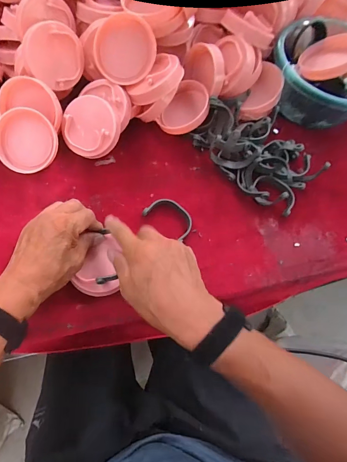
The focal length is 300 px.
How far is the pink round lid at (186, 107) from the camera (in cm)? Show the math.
Edges: (201, 83), (168, 134)
Actual size: about 10.3 cm
Apparent size = sqrt((201 - 168)^2 + (134 - 83)^2) = 61 px
Depth = focal length * actual size / apparent size = 300 * 10.3 / 61 = 50.7 cm
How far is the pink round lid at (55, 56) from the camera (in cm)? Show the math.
Edges: (55, 21), (55, 93)
Actual size: about 11.0 cm
Apparent size = 93 - 21 = 72 px
Depth = focal length * actual size / apparent size = 300 * 11.0 / 72 = 45.8 cm
